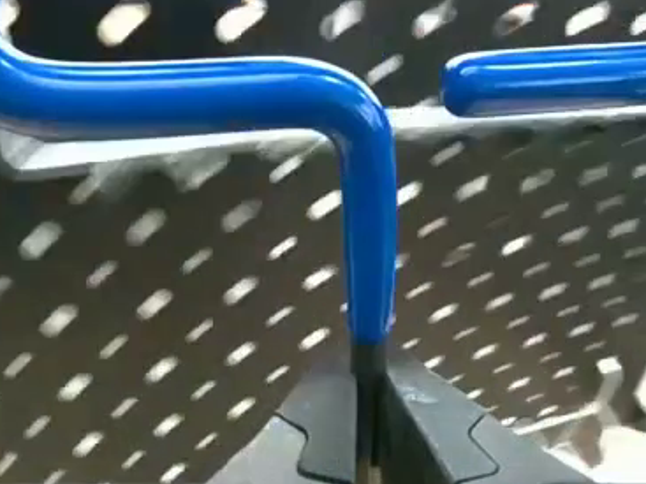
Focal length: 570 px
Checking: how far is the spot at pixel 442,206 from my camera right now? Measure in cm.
Roughly 18 centimeters from the viewpoint.

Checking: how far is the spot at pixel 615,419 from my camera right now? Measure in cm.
Roughly 29 centimeters from the viewpoint.

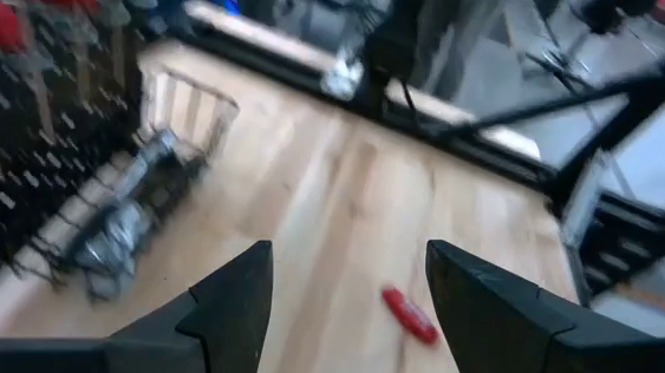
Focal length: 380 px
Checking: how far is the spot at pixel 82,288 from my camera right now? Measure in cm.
Roughly 33 centimeters from the viewpoint.

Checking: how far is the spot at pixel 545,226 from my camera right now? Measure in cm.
Roughly 62 centimeters from the viewpoint.

